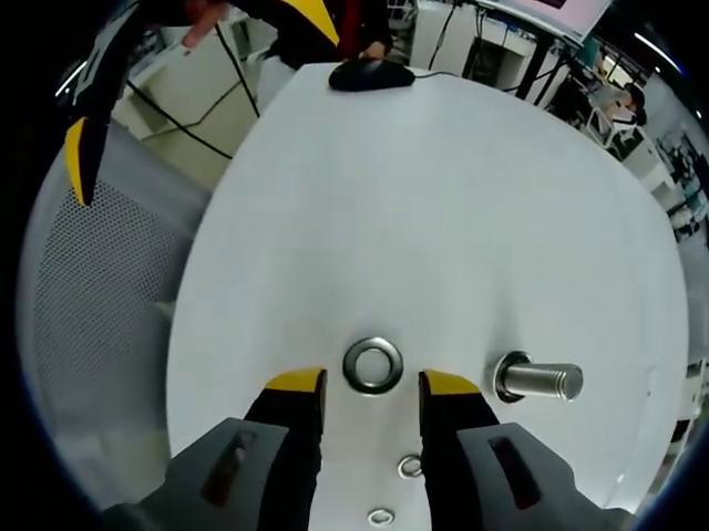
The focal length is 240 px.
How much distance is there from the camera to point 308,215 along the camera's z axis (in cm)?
16.4

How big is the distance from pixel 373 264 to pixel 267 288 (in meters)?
0.072

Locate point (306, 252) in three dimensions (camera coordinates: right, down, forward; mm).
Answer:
(-38, -12, 155)

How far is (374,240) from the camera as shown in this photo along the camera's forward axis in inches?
6.22

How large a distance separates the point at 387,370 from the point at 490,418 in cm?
7.6

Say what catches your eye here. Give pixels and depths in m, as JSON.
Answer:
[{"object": "upright bolt", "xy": [537, 379], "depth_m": 0.084}, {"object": "large steel washer", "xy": [373, 366], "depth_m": 0.131}]

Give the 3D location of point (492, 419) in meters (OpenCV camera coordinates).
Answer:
(0.044, 0.051, 0.059)

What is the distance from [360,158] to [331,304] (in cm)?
12.4

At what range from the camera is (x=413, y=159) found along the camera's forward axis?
18.4 cm

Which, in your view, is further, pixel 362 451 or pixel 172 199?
pixel 172 199

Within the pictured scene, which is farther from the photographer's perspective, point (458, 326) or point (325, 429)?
point (458, 326)

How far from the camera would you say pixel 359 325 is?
0.139m

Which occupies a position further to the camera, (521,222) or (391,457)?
(521,222)

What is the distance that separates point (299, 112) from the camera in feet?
0.689

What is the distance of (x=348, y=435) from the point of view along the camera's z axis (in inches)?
4.59

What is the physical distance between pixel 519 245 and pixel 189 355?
26.6 centimetres

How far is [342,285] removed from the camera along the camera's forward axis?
0.147 metres

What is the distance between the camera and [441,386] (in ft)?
0.284
